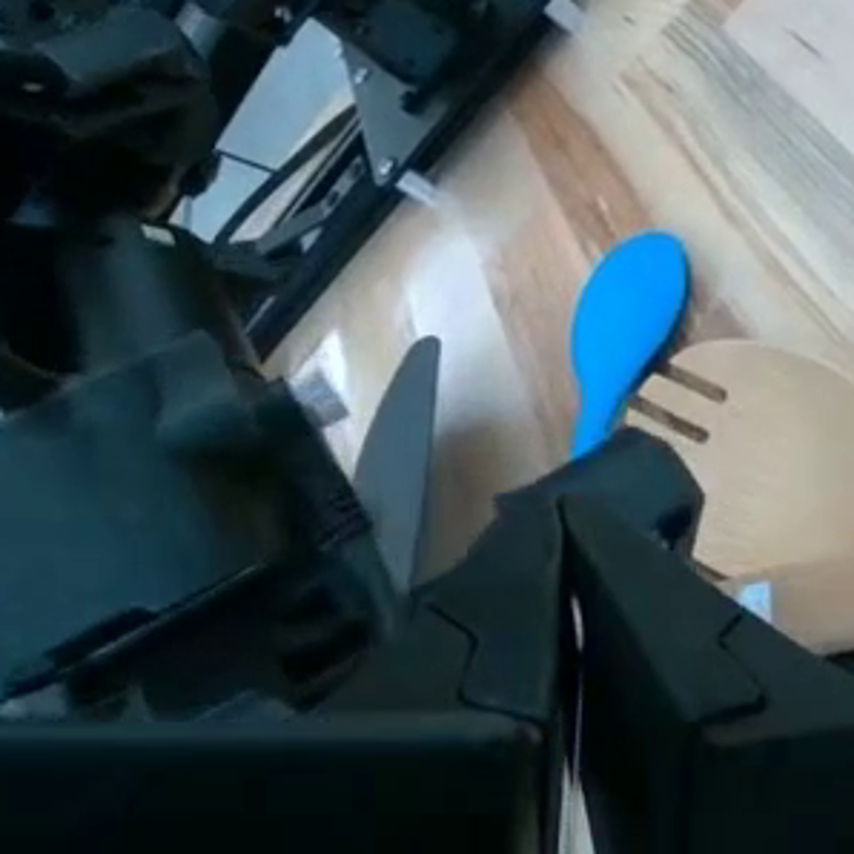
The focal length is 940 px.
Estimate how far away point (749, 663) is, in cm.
6.5
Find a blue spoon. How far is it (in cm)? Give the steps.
Position in the image: (634, 293)
Edge pixels: (578, 411), (667, 234)
Span in the image = sqrt((667 - 578)**2 + (411 - 234)**2) = 198 px
True span ~ 6.6 cm
Depth = focal length * true span / span in the image = 940 * 6.6 / 198 = 31.3 cm
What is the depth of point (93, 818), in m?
0.035
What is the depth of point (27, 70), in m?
0.194
